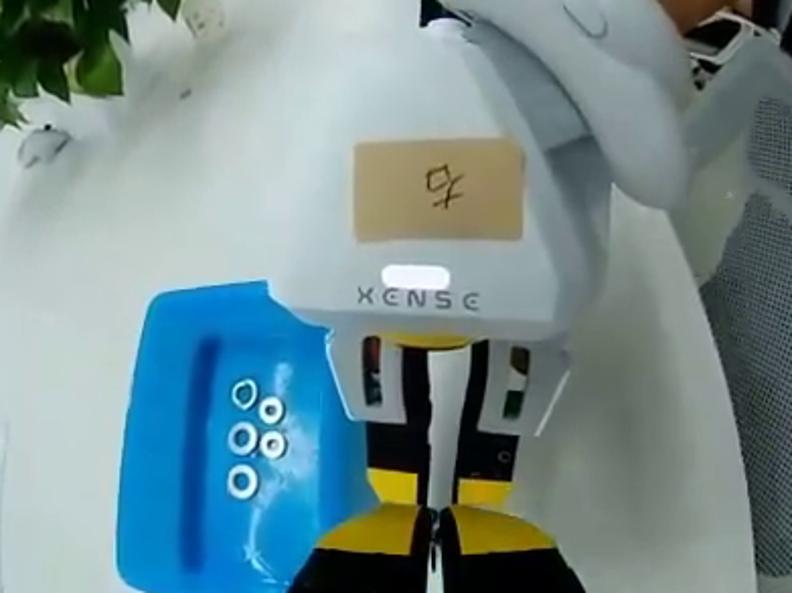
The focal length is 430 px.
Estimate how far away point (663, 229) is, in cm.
28.8
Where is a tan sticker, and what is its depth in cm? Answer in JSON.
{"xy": [420, 189], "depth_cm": 6.1}
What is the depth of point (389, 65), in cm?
6.1
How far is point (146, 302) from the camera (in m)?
0.28
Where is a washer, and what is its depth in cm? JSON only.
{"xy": [242, 482], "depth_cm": 21.3}
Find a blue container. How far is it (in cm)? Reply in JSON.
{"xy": [195, 545], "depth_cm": 19.2}
